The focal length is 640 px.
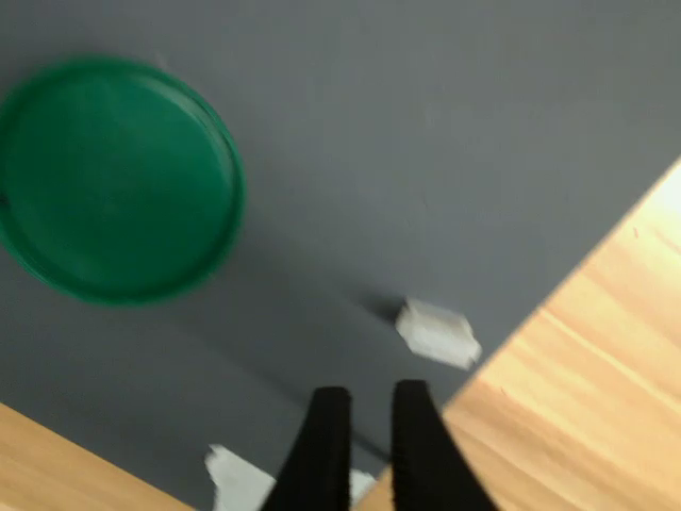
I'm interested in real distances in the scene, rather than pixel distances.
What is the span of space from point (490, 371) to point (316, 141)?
4.65 inches

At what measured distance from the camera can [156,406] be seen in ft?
0.853

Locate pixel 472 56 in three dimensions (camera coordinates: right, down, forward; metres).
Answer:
(0.046, -0.069, 0.227)

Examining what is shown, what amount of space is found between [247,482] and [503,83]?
19.0 cm

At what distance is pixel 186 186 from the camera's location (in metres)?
0.231

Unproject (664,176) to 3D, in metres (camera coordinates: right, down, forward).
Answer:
(0.122, -0.030, 0.246)

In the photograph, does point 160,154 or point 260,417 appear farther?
point 260,417

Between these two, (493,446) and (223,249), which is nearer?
(223,249)

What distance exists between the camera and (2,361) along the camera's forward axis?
0.817ft

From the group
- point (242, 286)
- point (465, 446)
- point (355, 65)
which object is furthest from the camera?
point (465, 446)

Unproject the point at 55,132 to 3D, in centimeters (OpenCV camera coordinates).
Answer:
(-9.7, -4.2, 22.2)

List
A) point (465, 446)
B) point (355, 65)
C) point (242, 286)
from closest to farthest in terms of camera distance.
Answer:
point (355, 65), point (242, 286), point (465, 446)

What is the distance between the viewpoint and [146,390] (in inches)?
10.14

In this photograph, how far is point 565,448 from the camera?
0.281 meters

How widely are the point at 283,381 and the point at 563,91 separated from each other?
6.02 inches

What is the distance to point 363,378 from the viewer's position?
26.3 centimetres

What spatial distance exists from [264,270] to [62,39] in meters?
0.104

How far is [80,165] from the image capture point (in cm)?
22.6

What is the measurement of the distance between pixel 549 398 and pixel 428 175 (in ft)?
0.363

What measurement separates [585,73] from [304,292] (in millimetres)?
129

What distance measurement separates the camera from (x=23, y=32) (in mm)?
214

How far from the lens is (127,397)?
10.15 inches
